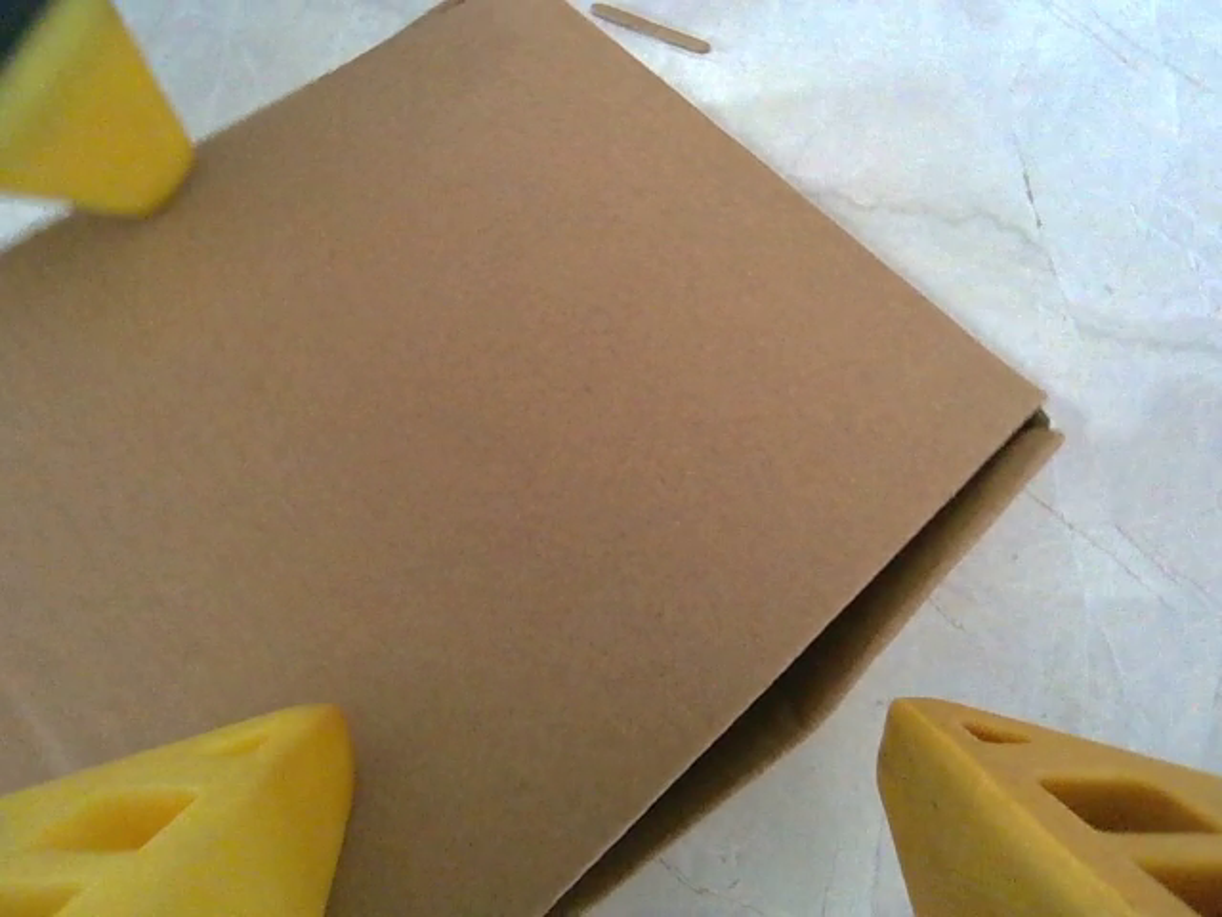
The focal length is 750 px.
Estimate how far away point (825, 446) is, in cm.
11.7
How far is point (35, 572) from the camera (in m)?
0.107
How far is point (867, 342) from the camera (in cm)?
12.3
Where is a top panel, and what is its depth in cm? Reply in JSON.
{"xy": [478, 421], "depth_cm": 11.7}
